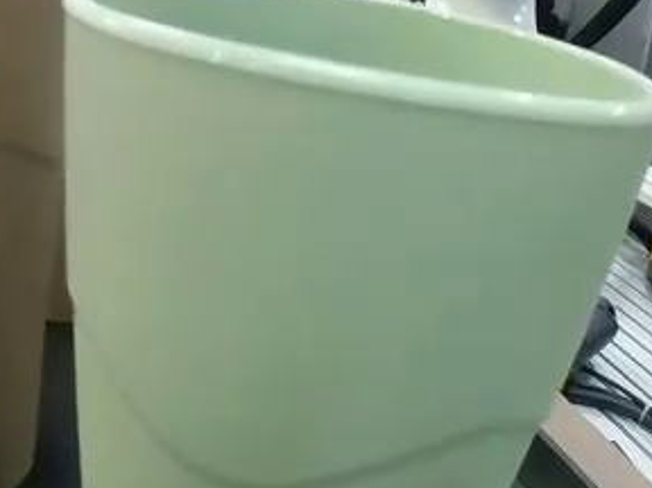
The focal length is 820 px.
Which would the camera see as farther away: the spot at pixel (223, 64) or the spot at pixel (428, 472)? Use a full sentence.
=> Of the spot at pixel (223, 64) and the spot at pixel (428, 472), the more distant from the viewpoint is the spot at pixel (428, 472).
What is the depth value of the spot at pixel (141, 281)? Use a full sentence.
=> The distance from the camera to the spot at pixel (141, 281) is 0.087 m.
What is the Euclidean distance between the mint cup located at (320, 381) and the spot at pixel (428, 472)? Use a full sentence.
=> The distance separating the mint cup located at (320, 381) and the spot at pixel (428, 472) is roughly 0.020 m.
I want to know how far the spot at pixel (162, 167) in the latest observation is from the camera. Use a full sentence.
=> The spot at pixel (162, 167) in the latest observation appears at a camera distance of 0.080 m.
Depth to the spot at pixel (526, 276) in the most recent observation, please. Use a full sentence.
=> The range from the camera to the spot at pixel (526, 276) in the most recent observation is 0.080 m.
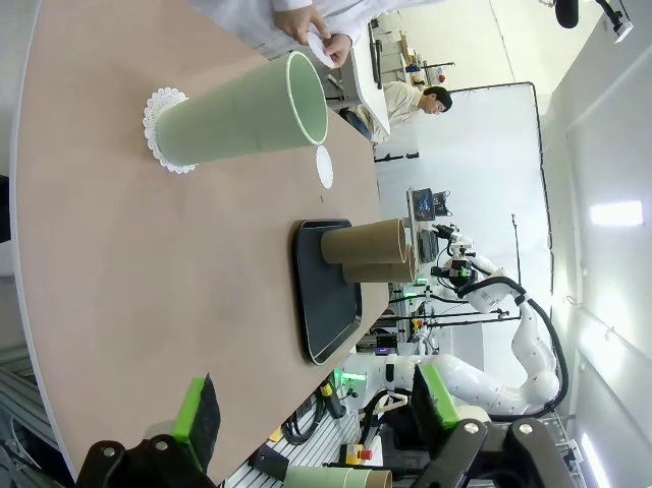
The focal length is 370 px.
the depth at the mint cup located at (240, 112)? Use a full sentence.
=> From where the picture was taken, the mint cup located at (240, 112) is about 0.290 m away.
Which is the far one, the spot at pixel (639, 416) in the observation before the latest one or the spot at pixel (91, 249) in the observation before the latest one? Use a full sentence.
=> When the spot at pixel (639, 416) in the observation before the latest one and the spot at pixel (91, 249) in the observation before the latest one are compared by camera distance, the farther is the spot at pixel (639, 416) in the observation before the latest one.
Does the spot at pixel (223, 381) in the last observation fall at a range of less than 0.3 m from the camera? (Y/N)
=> N
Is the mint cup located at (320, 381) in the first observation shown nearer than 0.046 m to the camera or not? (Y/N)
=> N
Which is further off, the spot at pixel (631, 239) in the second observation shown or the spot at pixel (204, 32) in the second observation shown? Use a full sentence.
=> Of the spot at pixel (631, 239) in the second observation shown and the spot at pixel (204, 32) in the second observation shown, the more distant from the viewpoint is the spot at pixel (631, 239) in the second observation shown.
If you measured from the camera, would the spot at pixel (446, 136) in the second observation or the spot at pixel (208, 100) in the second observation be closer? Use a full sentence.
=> Comparing how far the spot at pixel (446, 136) in the second observation and the spot at pixel (208, 100) in the second observation are from the camera, the nearer is the spot at pixel (208, 100) in the second observation.
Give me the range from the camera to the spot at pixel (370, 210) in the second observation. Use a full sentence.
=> From the lens, the spot at pixel (370, 210) in the second observation is about 1.170 m away.
